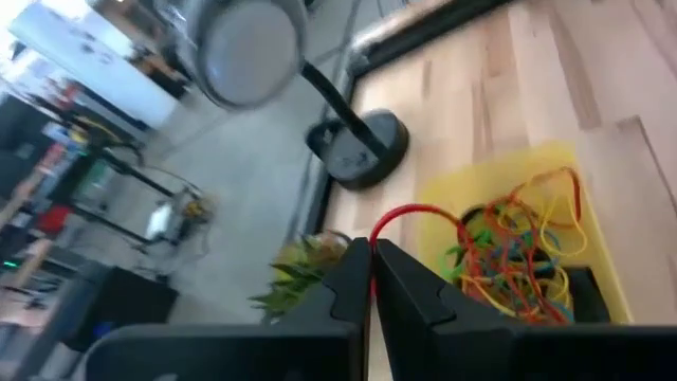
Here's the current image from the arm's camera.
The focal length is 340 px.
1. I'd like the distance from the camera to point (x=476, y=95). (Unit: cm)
43.7 centimeters
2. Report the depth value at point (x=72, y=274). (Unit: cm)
242.8 centimeters
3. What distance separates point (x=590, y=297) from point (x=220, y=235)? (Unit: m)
2.597 meters
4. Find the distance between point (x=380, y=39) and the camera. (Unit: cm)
65.9 centimeters
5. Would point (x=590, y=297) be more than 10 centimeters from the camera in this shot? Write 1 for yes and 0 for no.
1
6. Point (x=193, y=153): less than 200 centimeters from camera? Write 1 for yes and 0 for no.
0
